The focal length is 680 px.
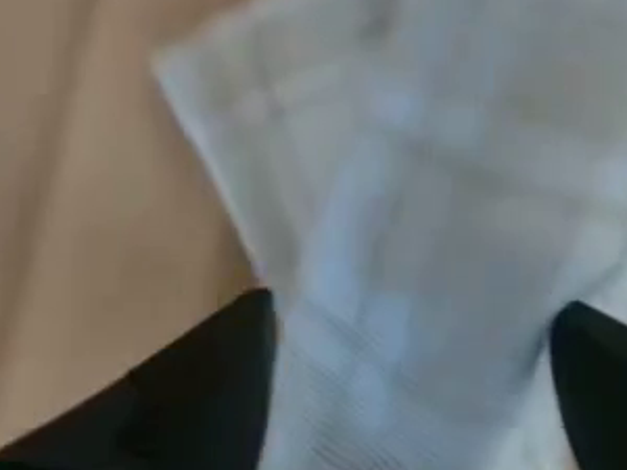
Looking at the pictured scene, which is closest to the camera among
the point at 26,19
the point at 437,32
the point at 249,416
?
the point at 249,416

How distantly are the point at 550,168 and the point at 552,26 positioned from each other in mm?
23

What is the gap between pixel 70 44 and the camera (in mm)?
194

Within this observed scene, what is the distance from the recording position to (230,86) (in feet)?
0.67

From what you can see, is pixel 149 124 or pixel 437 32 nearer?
pixel 437 32

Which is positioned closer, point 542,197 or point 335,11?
point 542,197

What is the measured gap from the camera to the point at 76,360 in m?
0.20

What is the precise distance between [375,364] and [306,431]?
0.02 m

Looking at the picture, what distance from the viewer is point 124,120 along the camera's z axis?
201mm

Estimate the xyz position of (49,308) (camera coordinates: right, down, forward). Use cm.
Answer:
(-7.4, 2.0, 19.6)

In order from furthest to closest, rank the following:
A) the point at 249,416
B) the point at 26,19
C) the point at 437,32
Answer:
the point at 26,19, the point at 437,32, the point at 249,416

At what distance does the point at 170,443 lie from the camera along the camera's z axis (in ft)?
0.20

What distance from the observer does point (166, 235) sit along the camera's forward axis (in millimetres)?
206

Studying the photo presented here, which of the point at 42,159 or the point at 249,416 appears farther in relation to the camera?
the point at 42,159

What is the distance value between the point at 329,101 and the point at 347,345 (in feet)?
0.36

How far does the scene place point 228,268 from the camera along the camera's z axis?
0.701ft

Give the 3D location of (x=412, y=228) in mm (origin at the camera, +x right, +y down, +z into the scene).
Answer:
(17, -1, 114)

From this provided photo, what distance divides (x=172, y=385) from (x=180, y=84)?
0.471ft

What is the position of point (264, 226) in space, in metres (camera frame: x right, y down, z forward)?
(-0.015, -0.003, 0.208)

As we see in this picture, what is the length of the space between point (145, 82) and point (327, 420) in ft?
0.41

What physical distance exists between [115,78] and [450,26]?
0.389 ft

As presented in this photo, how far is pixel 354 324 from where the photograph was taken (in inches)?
4.68

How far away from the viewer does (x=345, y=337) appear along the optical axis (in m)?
0.12
